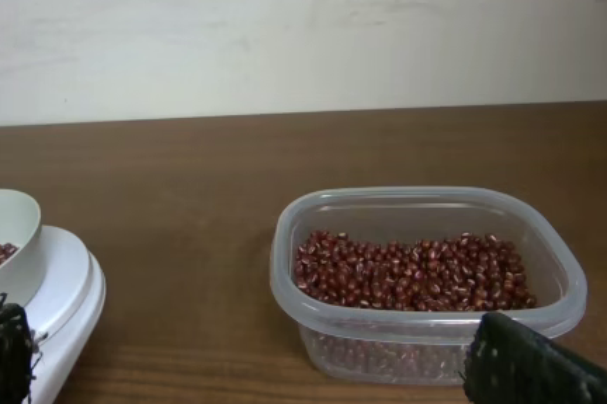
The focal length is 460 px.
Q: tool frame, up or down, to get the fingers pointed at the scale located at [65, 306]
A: down
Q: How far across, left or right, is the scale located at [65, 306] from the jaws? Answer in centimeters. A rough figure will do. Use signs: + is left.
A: +12
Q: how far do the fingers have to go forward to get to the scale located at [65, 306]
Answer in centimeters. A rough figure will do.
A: 16
